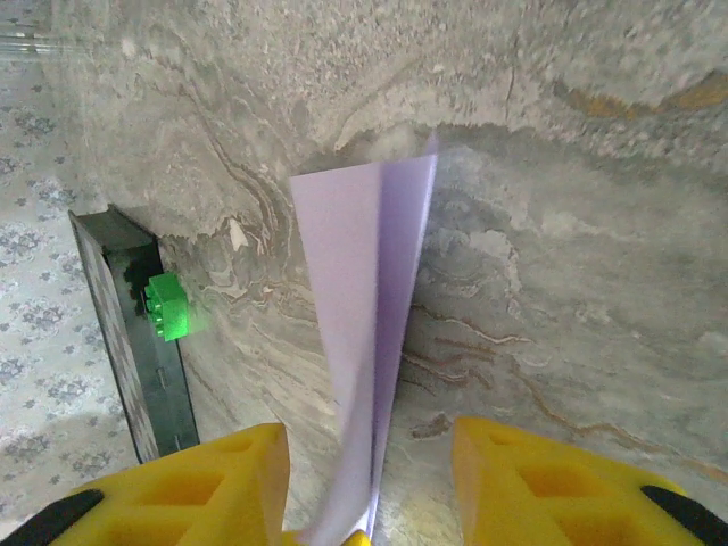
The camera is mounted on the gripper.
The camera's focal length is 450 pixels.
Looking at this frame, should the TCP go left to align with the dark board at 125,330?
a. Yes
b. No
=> a
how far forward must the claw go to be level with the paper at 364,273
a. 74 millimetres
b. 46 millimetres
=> a
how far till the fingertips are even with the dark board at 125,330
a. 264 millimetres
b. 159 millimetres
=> a
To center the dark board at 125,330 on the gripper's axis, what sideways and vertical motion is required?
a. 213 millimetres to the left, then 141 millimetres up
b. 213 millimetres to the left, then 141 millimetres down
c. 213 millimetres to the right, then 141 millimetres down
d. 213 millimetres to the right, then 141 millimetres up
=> b
